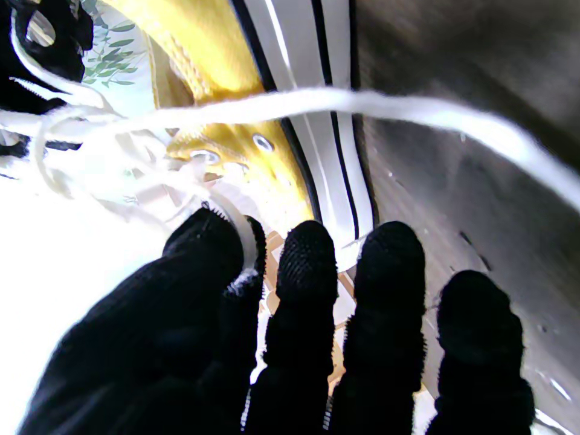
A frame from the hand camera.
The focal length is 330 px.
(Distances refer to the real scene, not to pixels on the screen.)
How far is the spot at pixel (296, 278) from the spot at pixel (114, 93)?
27.7 inches
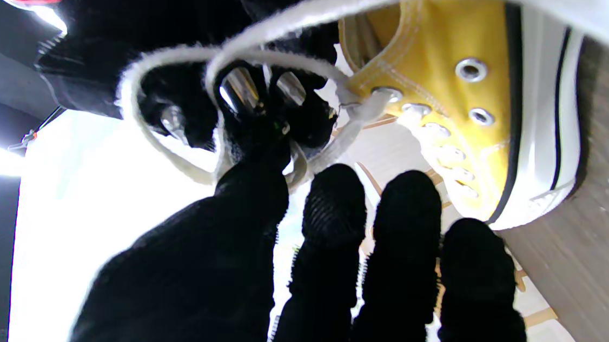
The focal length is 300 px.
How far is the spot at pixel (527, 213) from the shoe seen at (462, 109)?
3.4 inches
